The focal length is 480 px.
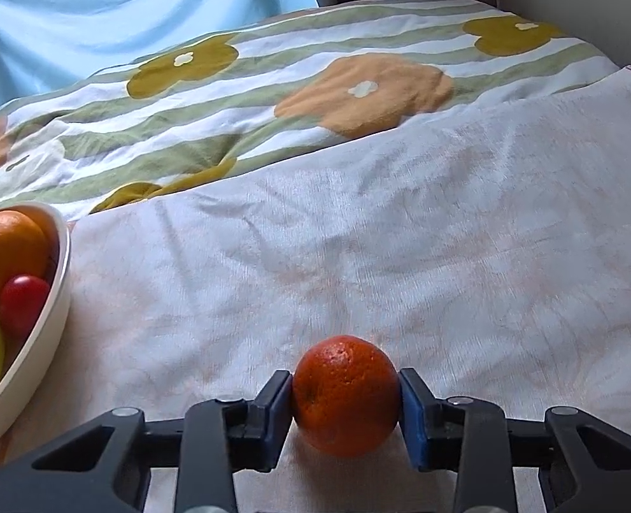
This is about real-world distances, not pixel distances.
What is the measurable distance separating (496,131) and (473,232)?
0.099 metres

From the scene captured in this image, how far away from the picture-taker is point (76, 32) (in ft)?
4.152

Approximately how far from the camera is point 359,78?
2.535 feet

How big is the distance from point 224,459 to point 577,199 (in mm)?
225

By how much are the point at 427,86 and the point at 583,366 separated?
65.3 centimetres

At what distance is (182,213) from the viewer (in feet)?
0.908

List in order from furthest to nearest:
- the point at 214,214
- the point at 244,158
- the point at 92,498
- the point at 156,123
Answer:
the point at 156,123, the point at 244,158, the point at 214,214, the point at 92,498

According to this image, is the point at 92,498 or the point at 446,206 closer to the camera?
the point at 92,498

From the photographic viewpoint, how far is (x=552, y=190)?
0.768 ft

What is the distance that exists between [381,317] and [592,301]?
9.4 centimetres

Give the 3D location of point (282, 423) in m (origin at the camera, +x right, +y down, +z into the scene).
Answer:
(-0.009, 0.045, 0.123)

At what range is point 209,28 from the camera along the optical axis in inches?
53.99

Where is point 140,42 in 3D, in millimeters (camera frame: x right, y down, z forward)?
(-566, -683, 1337)

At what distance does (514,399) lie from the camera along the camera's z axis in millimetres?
159

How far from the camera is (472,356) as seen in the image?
0.575 feet

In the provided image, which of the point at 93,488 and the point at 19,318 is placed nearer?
the point at 93,488

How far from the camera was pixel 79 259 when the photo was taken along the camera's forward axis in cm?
26.9

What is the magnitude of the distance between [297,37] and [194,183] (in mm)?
522

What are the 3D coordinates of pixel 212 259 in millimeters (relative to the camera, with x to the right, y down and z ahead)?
(-54, 1, 243)

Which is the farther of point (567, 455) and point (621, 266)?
point (621, 266)

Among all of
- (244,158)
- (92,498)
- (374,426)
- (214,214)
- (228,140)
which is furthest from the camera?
(228,140)

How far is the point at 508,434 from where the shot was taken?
8.4 cm

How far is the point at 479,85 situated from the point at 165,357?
681 millimetres
